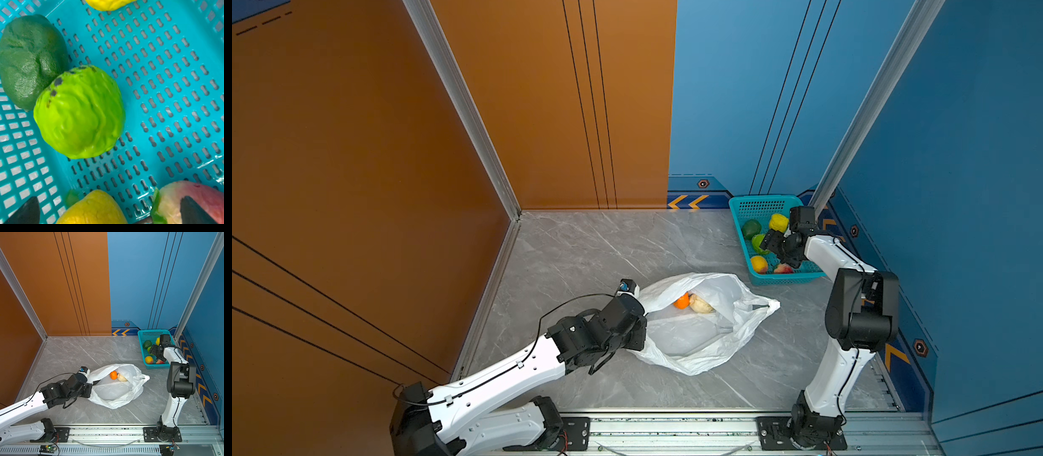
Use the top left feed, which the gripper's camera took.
Hey, how wide's the bright green fruit near 79,113? Round it. Answer in a sentence. The bright green fruit near 79,113 has a width of 3 inches.
Depth comparison between the dark green fruit near 30,60 and the red fruit near 218,205: which is farther? Answer in a sentence. Between the dark green fruit near 30,60 and the red fruit near 218,205, the object deeper in the scene is the dark green fruit.
